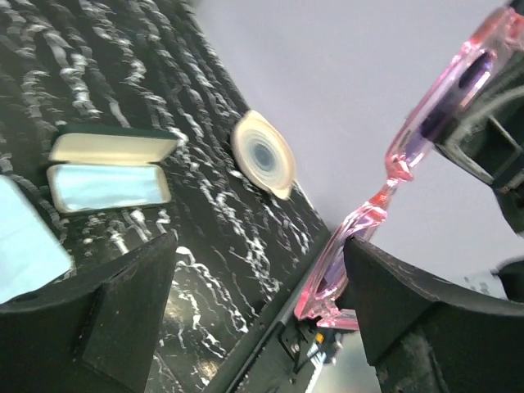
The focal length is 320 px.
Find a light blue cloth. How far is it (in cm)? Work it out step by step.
Pixel: (86, 187)
Edges: (56, 189), (158, 180)
Apparent size = √((158 − 56)² + (189 − 180)²) = 102 px
Real size ≈ 14.4 cm
Depth = focal length × real size ÷ apparent size = 320 × 14.4 ÷ 102 = 45.2 cm
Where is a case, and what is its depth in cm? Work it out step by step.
Pixel: (104, 168)
Edges: (49, 166), (164, 176)
Apparent size = √((164 − 49)² + (176 − 166)²) = 115 px
Real size ≈ 16.0 cm
Depth = focal length × real size ÷ apparent size = 320 × 16.0 ÷ 115 = 44.5 cm
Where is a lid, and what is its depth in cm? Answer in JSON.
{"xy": [86, 143], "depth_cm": 39.8}
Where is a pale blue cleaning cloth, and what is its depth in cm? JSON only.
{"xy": [33, 258], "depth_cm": 36.0}
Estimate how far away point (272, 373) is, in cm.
52.9
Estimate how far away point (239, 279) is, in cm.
56.3
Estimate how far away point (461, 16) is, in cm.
59.2
